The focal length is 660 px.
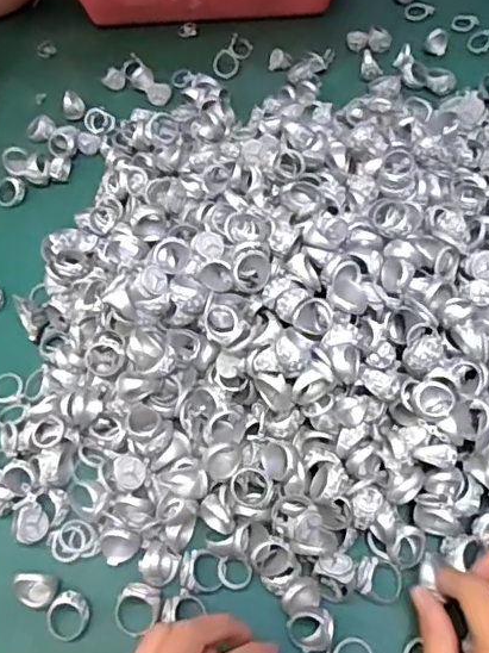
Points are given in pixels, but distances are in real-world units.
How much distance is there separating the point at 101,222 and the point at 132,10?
273 millimetres

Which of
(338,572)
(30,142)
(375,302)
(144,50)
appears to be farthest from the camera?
(144,50)

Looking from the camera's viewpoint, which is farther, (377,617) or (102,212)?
(102,212)

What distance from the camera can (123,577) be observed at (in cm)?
40.7

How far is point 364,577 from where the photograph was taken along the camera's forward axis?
1.250 feet

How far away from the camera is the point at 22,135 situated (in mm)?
615

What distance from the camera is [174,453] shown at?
1.382 ft

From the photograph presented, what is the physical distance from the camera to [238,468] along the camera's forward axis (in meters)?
0.407

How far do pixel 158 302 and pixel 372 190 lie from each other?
0.554 ft

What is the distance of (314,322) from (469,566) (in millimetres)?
165

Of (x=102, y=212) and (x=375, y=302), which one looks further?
(x=102, y=212)

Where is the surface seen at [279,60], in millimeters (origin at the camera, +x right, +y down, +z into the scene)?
(33, -255, 633)

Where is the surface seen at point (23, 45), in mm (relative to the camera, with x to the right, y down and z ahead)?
(-222, -281, 666)

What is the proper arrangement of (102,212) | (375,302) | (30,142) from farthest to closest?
(30,142)
(102,212)
(375,302)

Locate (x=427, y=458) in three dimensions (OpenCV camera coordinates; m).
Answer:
(0.106, 0.076, 0.383)

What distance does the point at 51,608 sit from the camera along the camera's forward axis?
15.41 inches

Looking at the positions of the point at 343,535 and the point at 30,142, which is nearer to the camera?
the point at 343,535

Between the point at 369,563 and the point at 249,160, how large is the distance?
0.937ft

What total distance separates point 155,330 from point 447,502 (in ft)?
0.682

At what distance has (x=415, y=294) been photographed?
1.359ft

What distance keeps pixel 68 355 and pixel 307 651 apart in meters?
0.241

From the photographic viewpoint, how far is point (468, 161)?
0.481 metres

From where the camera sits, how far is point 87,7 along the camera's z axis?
0.648 meters
